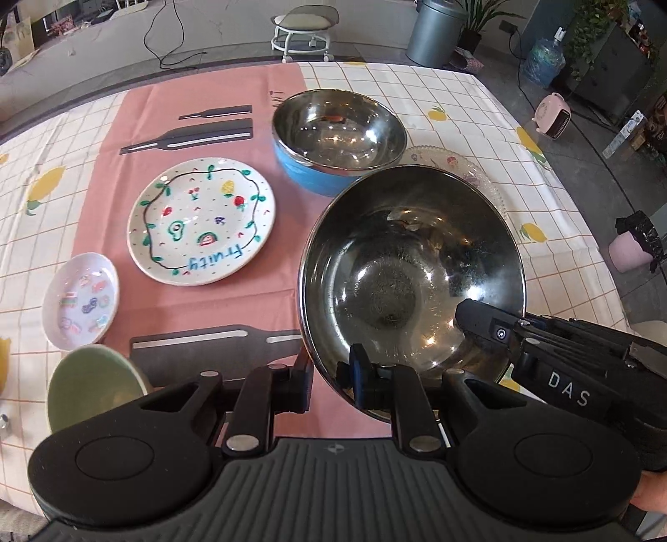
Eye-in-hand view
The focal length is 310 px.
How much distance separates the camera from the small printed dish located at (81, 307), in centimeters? It's 21.8 cm away.
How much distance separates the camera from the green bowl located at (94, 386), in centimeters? It's 17.7 cm away.
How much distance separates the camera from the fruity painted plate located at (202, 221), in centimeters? It's 27.5 cm away.
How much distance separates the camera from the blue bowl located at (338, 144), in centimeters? It's 29.8 cm away.
